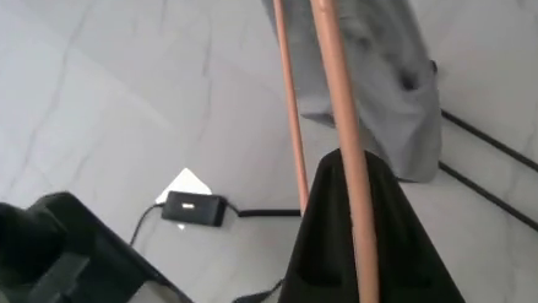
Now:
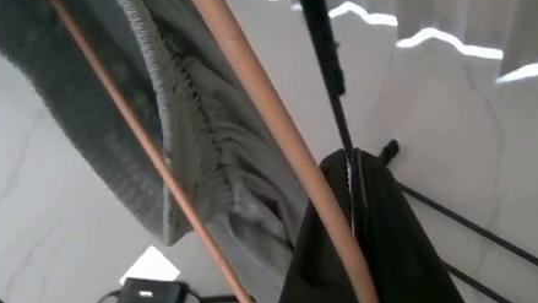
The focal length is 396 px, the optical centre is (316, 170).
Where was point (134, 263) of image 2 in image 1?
[174, 178]
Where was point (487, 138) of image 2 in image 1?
[531, 60]
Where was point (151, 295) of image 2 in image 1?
[192, 207]
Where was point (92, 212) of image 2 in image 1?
[133, 130]
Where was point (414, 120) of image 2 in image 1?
[455, 40]
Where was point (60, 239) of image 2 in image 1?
[106, 155]
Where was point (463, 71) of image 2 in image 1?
out of view
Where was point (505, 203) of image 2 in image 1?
out of view
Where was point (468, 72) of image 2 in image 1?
out of view
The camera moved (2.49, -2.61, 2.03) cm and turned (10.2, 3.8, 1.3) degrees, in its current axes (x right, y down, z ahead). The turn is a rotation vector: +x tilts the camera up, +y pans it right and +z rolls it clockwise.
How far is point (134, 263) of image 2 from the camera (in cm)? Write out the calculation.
Match in image 1: (174, 178)
Lens distortion: small
Without the rotation = (174, 178) rotated by (-10.2, -3.8, -1.3) degrees = (141, 254)
Shift in y = 254 - 263 = -9 px, too small to triangulate
Estimated depth ≈ 131.9 cm
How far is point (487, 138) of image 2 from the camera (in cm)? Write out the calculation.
Match in image 1: (531, 60)
Lens distortion: small
Without the rotation = (531, 60) rotated by (-10.2, -3.8, -1.3) degrees = (490, 131)
Shift in y = 131 - 138 = -7 px, too small to triangulate
Estimated depth ≈ 125.5 cm
